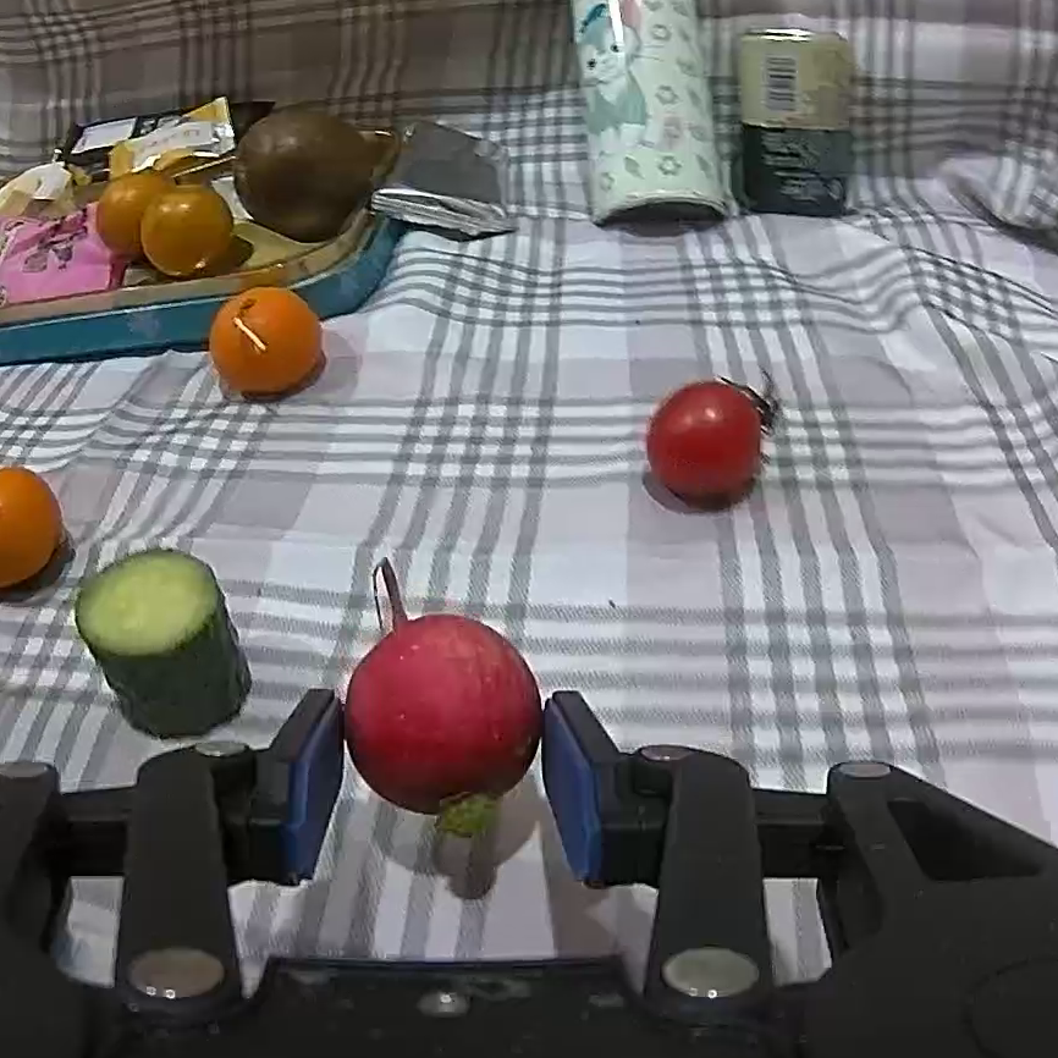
### Scrolling through this picture from its lower end, which of the cherry tomato at [707, 440] or the red radish do you come across first?
The red radish

### Imagine showing someone this image flipped left-to-right; which object would they see farther left, the cherry tomato at [707, 440] or the red radish?
The cherry tomato

### Scanning the photo from left to right, which object comes up first: the red radish or the cherry tomato at [707, 440]?
The red radish

### Cropping in from just one edge, from which edge, top or bottom, would the cherry tomato at [707, 440] survive longer than the red radish?
Bottom

